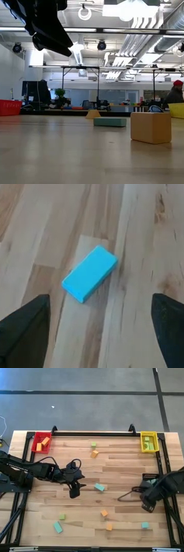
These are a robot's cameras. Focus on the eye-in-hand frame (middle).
How wide is the teal bar @ (89, 273), so I know how far to open the claw (cm)? Format: JSON
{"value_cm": 3.2}
If you measured the teal bar @ (89, 273) with a tape, what would you get along its longest side (cm)? Format: JSON
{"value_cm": 6.3}
Distance of the teal bar @ (89, 273) from the lens (cm)? Format: JSON
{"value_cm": 26.4}
